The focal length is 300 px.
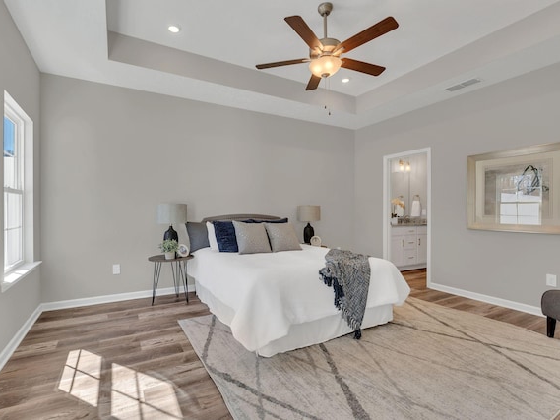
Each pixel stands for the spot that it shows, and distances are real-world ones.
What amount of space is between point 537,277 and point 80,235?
5.40 metres

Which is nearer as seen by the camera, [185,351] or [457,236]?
[185,351]

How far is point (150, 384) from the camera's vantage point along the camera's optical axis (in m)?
2.00

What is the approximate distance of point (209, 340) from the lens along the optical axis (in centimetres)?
266

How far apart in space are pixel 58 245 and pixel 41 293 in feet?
1.89

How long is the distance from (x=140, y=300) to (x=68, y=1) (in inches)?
125

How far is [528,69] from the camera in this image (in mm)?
3448

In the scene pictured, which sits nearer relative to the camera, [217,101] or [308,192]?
[217,101]

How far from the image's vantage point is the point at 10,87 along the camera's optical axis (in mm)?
2401

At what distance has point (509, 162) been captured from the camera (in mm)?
3713

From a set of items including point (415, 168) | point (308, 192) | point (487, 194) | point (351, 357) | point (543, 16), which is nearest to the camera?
point (351, 357)

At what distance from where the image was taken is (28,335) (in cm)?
268

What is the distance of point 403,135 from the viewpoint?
4.95 meters

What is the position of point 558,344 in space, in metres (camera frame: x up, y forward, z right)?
(-1.18, 2.67, 2.43)

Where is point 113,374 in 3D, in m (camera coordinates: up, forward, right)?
(-1.19, 2.11, -1.21)

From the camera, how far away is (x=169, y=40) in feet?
10.7

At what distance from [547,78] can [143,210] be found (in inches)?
198

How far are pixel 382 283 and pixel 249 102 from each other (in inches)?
121

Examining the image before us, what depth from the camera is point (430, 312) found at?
11.4 ft

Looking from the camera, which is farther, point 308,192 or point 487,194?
point 308,192

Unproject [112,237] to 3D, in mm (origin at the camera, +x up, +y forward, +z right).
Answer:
(-350, 3703, -2137)

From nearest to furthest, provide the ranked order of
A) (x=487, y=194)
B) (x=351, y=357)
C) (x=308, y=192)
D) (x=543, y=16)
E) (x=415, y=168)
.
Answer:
1. (x=351, y=357)
2. (x=543, y=16)
3. (x=487, y=194)
4. (x=308, y=192)
5. (x=415, y=168)

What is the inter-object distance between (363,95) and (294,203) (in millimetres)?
2056
